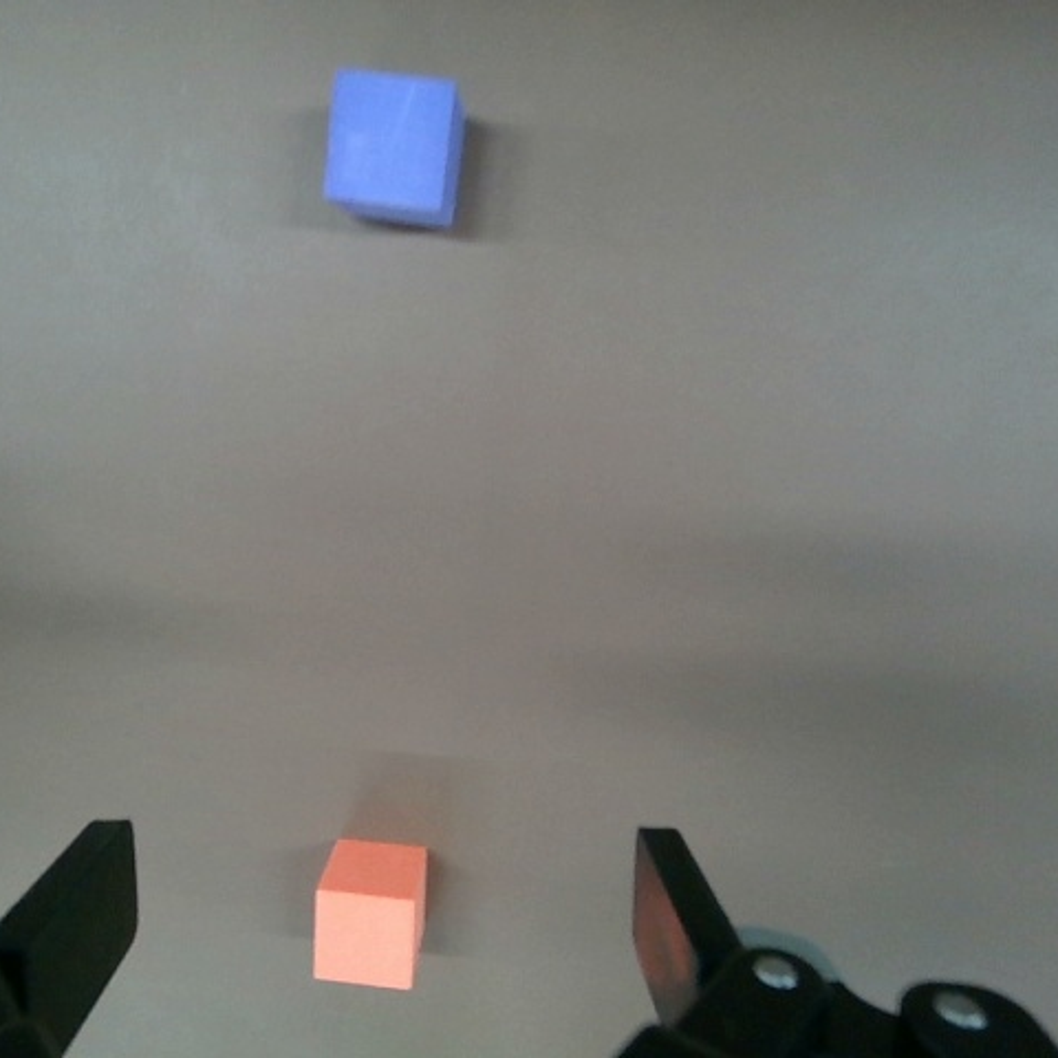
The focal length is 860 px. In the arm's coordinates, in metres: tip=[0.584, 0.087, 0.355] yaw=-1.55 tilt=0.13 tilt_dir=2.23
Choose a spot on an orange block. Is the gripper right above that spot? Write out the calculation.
Orange block: at (371, 909)
Going straight down, the gripper lands at: (484, 519)
Error right in the picture ≈ -0.066 m
Error up in the picture ≈ -0.230 m
Picture right, in the arm's axes = (cos(yaw), sin(yaw)) = (cos(-1.55), sin(-1.55)) = (0.021, -1.000)
Picture up, in the arm's axes = (-sin(yaw), cos(yaw)) = (1.000, 0.021)
Move = error right × picture right + error up × picture up = -0.066 × (0.021, -1.000) + (-0.230) × (1.000, 0.021) = (-0.231, 0.061) m
Goal = tip + move = (0.584, 0.087) + (-0.231, 0.061) = (0.353, 0.148) m
Length of the move = √((-0.231)² + 0.061²) = 0.239 m
Lined up (within 0.02 m)? 0.239 ≥ 0.02, so no
